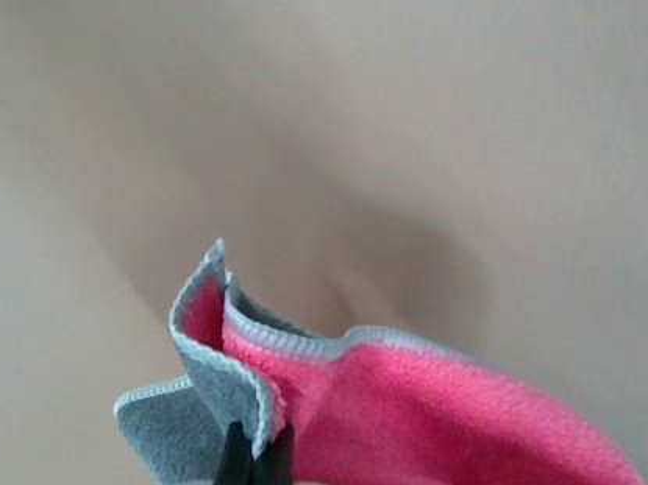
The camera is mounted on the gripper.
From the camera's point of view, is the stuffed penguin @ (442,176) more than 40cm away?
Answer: I don't see any stuffed penguin in this image.
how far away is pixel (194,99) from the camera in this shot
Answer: 29.2cm
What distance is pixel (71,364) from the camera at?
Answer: 35.5cm
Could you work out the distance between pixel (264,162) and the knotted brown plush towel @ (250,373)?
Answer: I don't see any knotted brown plush towel in this image.
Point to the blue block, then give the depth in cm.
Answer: I don't see a blue block.
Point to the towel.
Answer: (425,431)
